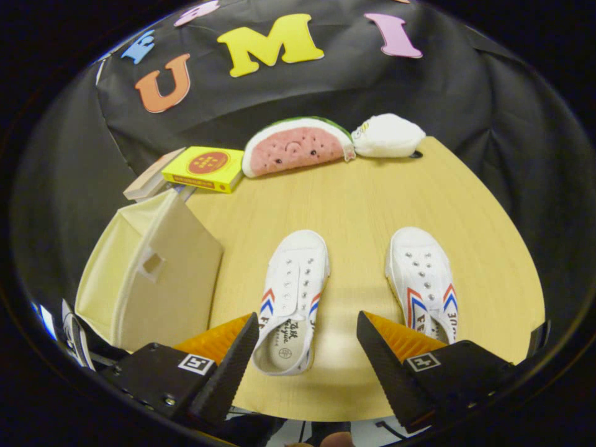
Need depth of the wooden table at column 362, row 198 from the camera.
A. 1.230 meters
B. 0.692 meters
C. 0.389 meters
C
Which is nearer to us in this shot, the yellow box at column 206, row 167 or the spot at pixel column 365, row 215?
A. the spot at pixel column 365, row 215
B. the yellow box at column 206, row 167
A
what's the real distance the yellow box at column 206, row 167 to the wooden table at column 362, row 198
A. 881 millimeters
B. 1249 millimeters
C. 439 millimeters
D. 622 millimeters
C
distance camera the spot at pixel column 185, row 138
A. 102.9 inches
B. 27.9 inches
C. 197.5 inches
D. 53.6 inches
B
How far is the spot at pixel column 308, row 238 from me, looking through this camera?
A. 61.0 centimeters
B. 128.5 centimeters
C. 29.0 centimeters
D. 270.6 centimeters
C
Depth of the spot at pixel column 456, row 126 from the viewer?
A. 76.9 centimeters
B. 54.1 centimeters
B
